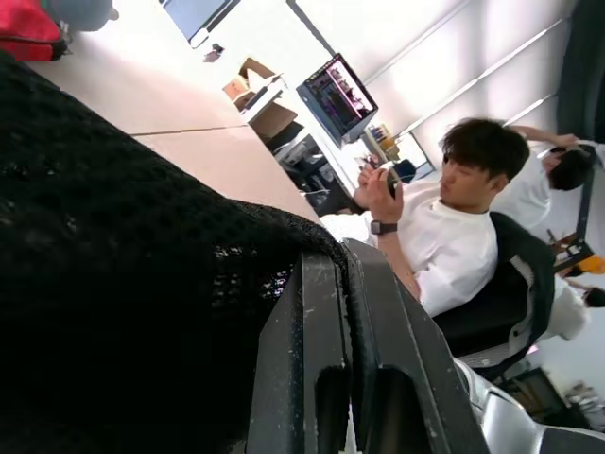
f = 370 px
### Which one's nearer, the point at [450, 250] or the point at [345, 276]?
The point at [345, 276]

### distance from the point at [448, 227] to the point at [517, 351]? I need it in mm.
Approximately 342 mm

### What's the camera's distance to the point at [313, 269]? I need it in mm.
Approximately 77 mm

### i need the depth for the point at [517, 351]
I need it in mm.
Approximately 897 mm

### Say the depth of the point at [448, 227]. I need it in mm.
Approximately 934 mm

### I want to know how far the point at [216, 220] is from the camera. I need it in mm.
Approximately 88 mm

